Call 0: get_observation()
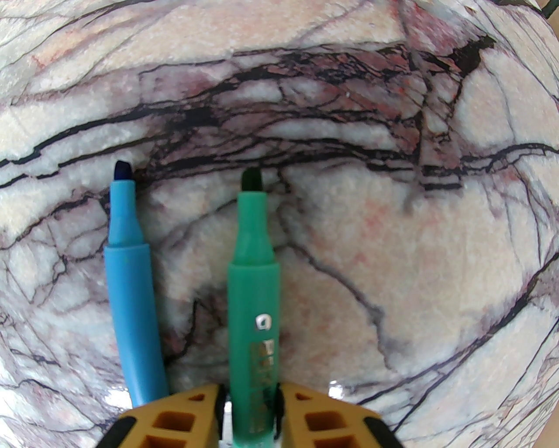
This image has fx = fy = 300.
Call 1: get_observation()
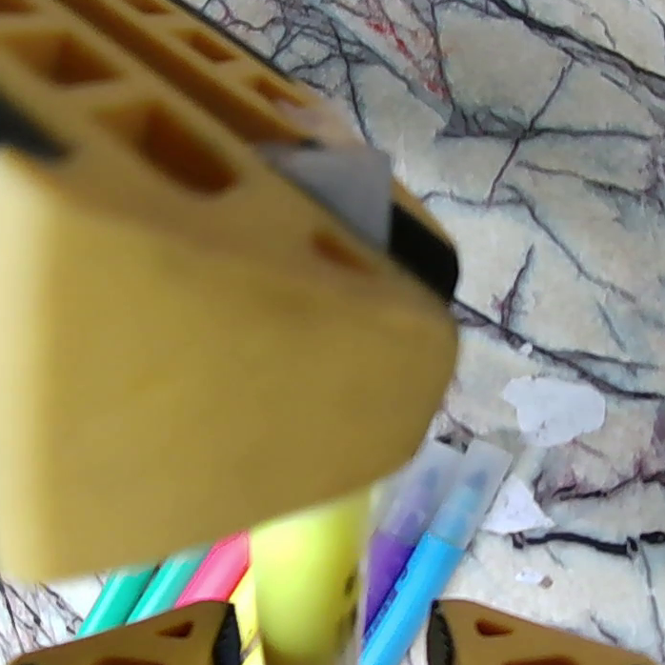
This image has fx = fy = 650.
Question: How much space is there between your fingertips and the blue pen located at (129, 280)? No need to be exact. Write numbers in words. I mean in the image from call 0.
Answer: five centimetres

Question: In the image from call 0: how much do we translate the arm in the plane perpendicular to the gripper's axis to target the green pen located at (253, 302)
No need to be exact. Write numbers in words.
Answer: zero centimetres left; three centimetres up

